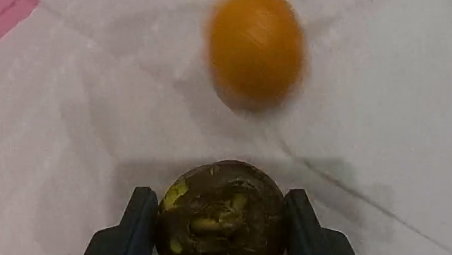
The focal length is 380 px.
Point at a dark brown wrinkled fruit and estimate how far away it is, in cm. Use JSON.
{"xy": [221, 227], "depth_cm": 9.3}
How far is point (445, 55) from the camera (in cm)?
14.5
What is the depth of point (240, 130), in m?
0.138
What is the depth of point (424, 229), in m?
0.123
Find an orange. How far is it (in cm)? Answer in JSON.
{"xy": [255, 29], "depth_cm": 11.5}
